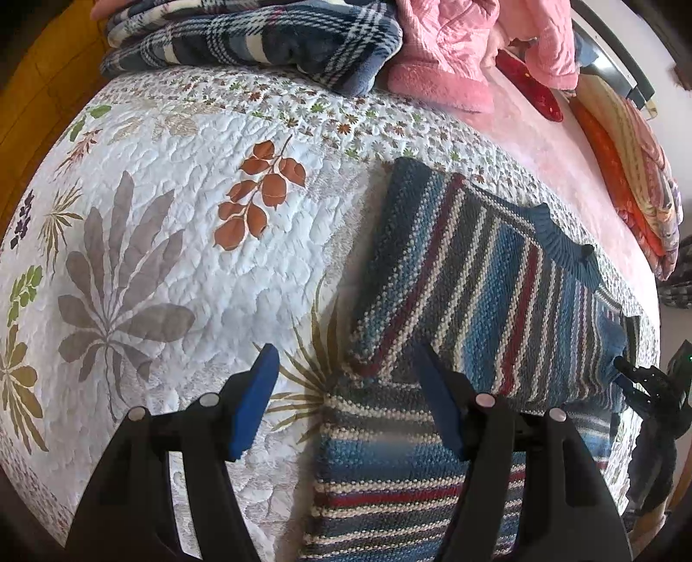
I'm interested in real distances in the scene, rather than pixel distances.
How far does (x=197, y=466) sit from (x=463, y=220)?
0.23 meters

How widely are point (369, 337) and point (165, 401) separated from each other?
0.482ft

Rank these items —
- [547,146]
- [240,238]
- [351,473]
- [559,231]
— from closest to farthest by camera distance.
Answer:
[351,473] < [240,238] < [559,231] < [547,146]

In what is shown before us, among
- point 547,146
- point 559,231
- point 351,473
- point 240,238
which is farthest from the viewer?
point 547,146

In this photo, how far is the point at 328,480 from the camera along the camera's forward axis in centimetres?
13.8

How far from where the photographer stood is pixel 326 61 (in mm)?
196

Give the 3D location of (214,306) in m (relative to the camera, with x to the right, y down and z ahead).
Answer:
(-0.089, 0.015, 0.162)

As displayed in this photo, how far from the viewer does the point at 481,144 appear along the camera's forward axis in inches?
10.68

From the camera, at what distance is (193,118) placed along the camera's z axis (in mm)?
190

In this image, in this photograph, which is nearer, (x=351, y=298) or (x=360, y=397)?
(x=360, y=397)

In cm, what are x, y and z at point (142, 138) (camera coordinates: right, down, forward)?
(-20.4, -14.6, 17.5)

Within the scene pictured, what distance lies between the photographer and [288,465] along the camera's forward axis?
0.482 ft

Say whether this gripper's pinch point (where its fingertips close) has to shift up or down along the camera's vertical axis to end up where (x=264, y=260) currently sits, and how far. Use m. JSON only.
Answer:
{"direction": "up", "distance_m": 0.051}

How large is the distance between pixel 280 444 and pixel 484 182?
310mm

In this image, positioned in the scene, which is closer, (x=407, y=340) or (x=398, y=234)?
(x=407, y=340)

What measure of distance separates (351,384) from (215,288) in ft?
0.36

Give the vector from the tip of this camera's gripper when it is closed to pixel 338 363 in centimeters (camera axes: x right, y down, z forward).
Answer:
(-0.6, 1.9, 4.6)

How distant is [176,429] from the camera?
0.06 m

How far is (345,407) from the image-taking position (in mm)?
156

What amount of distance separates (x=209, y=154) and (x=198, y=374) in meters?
0.17

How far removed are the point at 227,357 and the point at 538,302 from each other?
0.27 meters

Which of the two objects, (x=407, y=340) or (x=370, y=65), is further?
(x=370, y=65)

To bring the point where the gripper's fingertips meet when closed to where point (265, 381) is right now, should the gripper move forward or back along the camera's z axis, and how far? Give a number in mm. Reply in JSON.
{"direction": "back", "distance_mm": 33}

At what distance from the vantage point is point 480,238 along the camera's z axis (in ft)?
0.69

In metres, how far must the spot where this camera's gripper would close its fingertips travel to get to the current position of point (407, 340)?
0.05

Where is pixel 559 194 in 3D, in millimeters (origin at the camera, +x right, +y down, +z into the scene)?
(350, -149, 316)

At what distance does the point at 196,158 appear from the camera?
182mm
